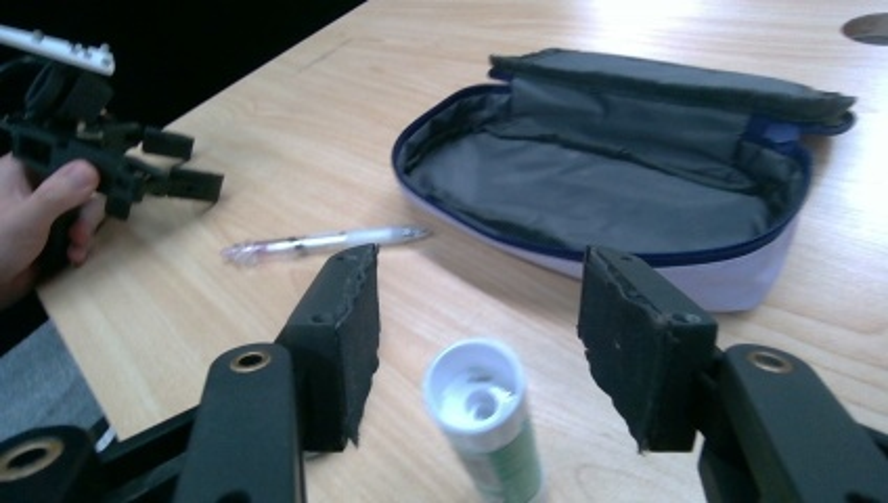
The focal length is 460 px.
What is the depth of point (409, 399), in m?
0.216
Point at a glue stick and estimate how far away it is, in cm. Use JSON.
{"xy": [472, 386], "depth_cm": 12.3}
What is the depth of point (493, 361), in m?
0.120
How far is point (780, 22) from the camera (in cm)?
36.0
